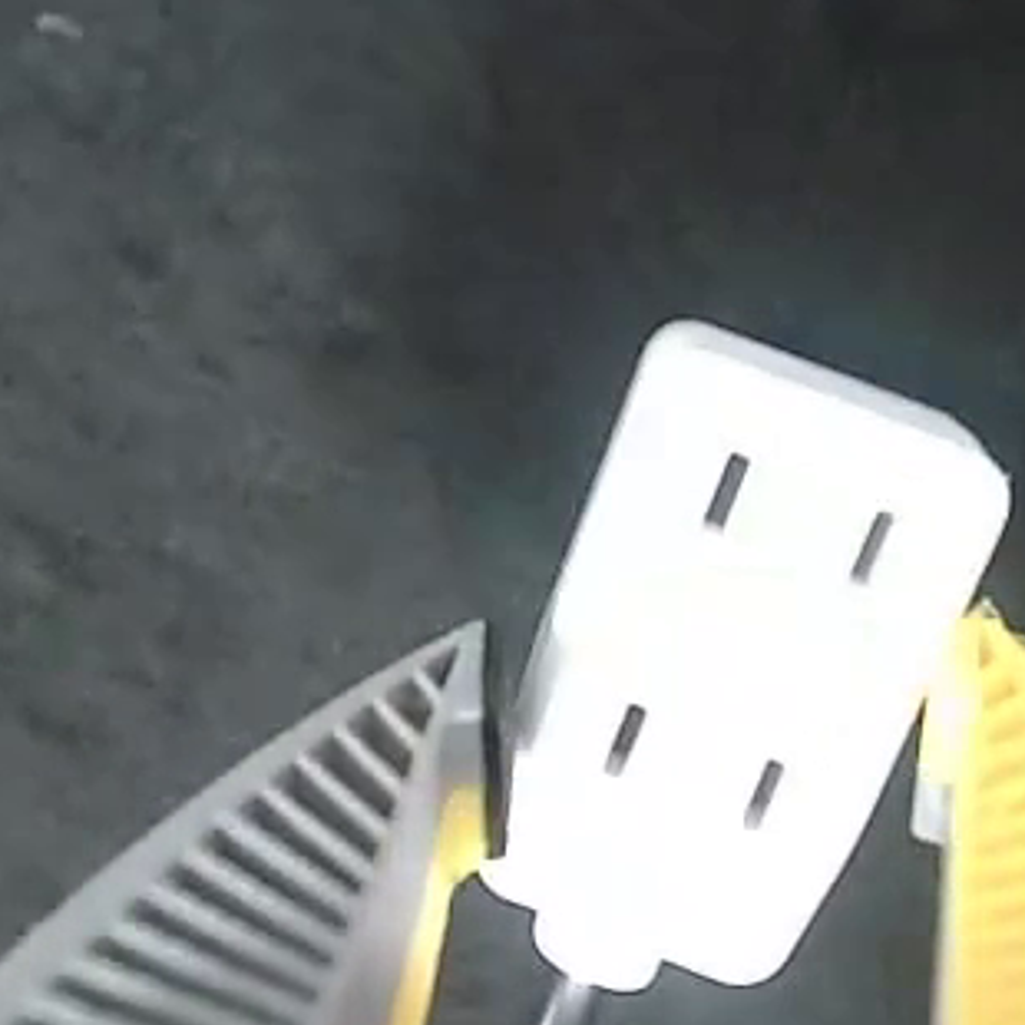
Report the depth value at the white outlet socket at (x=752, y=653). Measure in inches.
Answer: The depth is 4.8 inches.
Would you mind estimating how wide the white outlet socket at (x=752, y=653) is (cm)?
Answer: Around 3.1 centimeters, I'd say.
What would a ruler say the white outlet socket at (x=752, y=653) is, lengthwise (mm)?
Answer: 57 millimeters or so.
